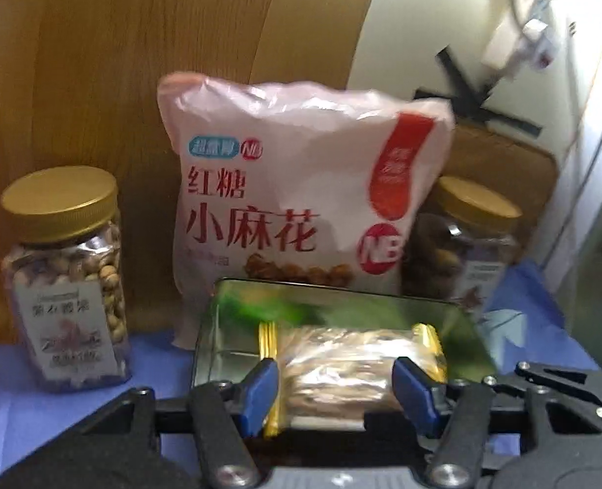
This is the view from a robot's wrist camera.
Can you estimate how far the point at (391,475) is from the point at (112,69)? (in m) About 0.296m
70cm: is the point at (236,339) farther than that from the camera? No
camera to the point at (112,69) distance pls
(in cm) About 22.9cm
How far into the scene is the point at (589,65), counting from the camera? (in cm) About 38.4cm
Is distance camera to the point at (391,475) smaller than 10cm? Yes
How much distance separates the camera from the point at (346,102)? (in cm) About 26.5cm
